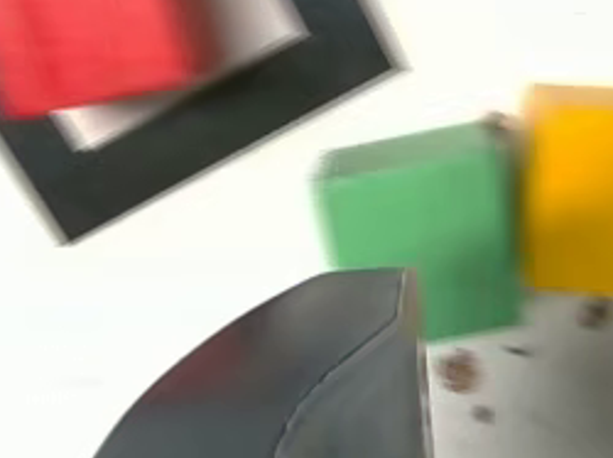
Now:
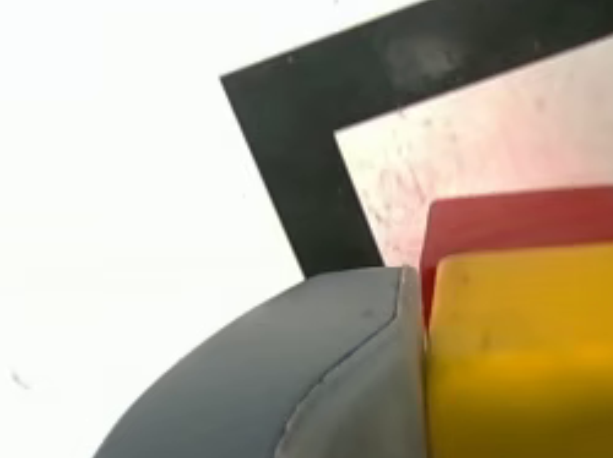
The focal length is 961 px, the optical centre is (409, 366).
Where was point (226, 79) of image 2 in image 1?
out of view
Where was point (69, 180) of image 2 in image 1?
out of view
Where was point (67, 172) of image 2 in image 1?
out of view
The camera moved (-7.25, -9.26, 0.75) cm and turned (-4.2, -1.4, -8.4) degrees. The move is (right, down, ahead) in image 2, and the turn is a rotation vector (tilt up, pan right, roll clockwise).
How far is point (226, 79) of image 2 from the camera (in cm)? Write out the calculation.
In image 1: out of view, so can't triangulate
Depth by eye ≈ 19.4 cm
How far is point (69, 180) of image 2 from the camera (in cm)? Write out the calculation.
In image 1: out of view, so can't triangulate
Depth by eye ≈ 20.7 cm
